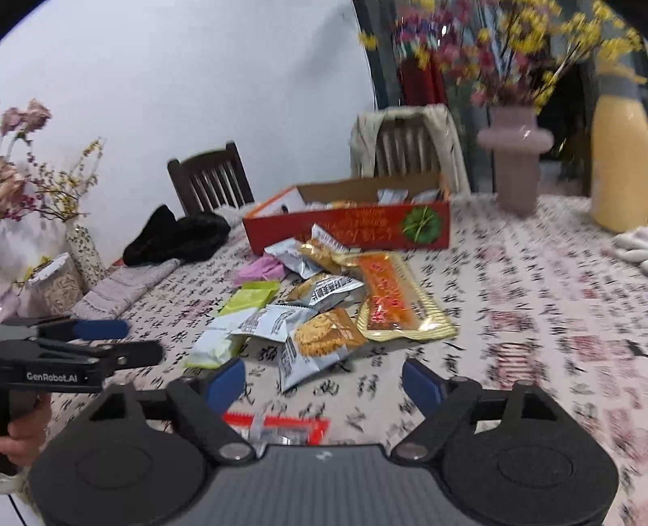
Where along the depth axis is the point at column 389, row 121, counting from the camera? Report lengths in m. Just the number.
1.19
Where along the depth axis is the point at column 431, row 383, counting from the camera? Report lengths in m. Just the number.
0.10
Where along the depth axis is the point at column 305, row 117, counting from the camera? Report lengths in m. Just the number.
1.68
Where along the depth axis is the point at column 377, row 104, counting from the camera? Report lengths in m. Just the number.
1.62
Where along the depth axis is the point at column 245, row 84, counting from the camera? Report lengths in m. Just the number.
1.27
